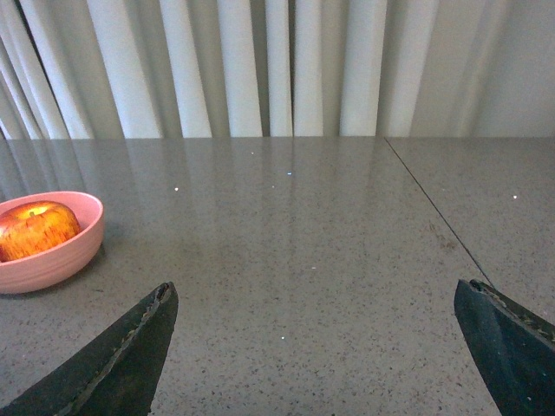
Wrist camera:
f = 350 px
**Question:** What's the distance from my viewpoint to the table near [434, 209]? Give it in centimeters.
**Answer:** 45 centimeters

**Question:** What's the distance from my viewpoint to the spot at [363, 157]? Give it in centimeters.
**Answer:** 61 centimeters

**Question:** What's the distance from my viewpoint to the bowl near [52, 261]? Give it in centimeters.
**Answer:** 29 centimeters

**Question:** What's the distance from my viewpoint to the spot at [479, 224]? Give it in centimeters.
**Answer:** 41 centimeters

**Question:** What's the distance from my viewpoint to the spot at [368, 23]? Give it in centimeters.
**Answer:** 60 centimeters

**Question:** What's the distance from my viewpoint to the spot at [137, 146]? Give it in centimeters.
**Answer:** 67 centimeters

